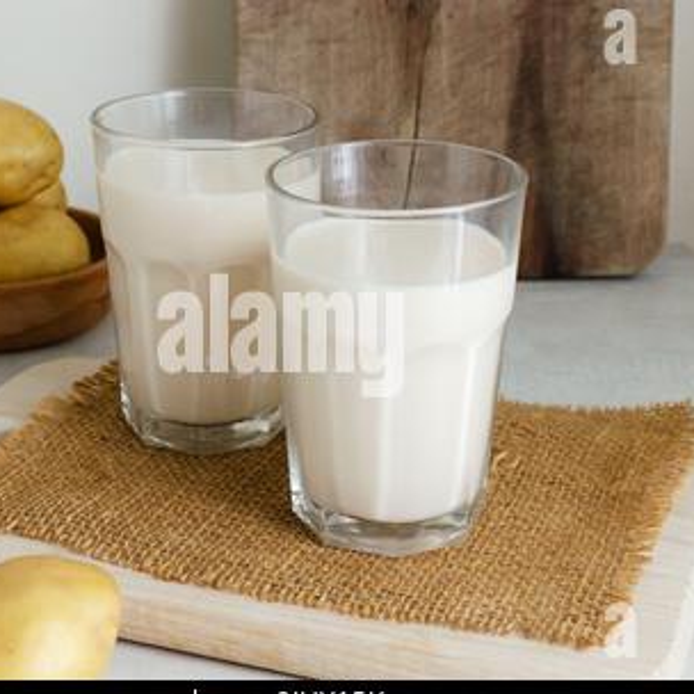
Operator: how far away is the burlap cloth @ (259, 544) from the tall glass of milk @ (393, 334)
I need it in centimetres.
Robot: Approx. 9.4 cm.
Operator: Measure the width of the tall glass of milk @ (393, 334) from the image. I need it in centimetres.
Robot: Approx. 7.2 cm.
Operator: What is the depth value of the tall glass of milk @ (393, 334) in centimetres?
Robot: Approx. 79.6 cm.
